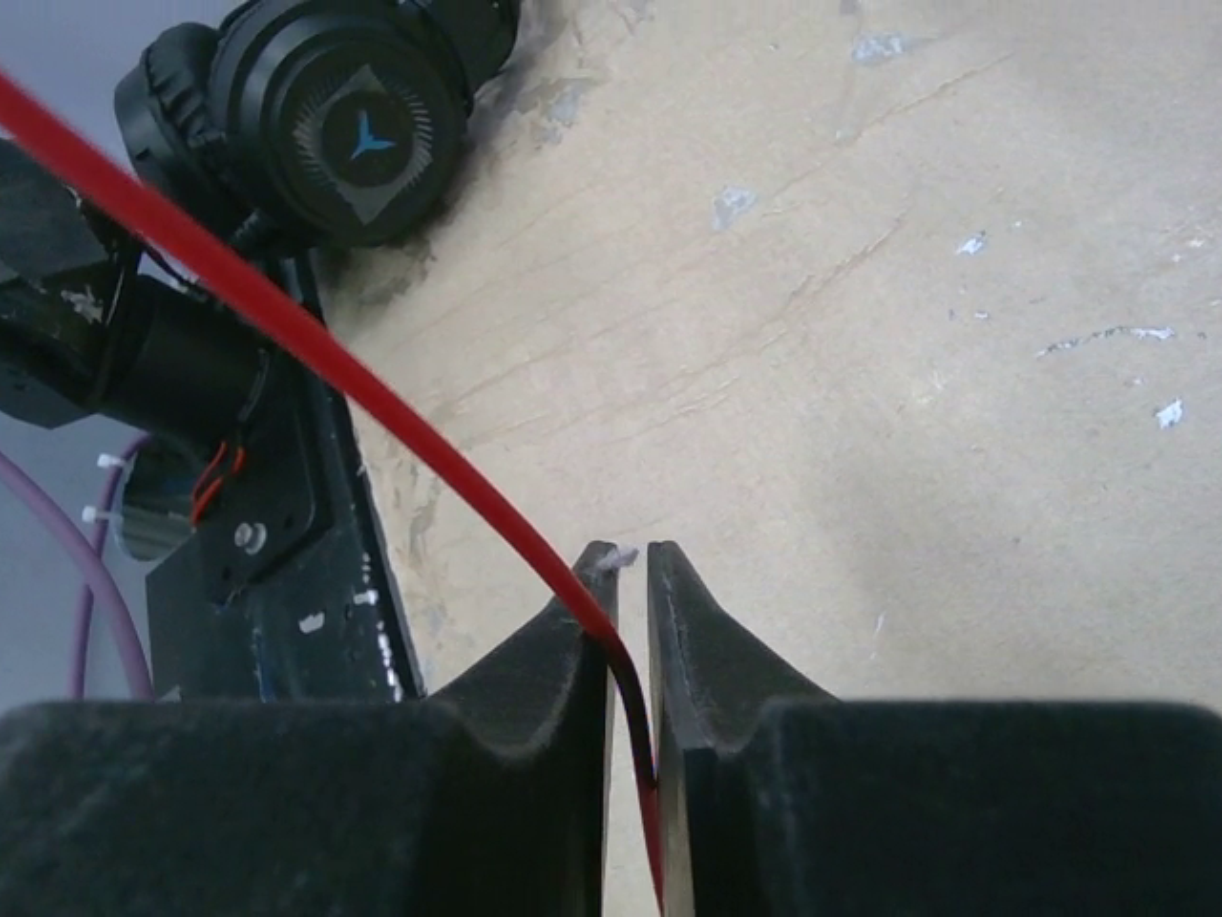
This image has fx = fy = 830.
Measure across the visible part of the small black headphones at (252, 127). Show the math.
Real size: about 14.1 cm
Edge pixels: (121, 127), (464, 127)
Size in pixels = 464 - 121 = 343 px
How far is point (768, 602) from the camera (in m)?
0.233
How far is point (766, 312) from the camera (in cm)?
26.4
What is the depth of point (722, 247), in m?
0.282
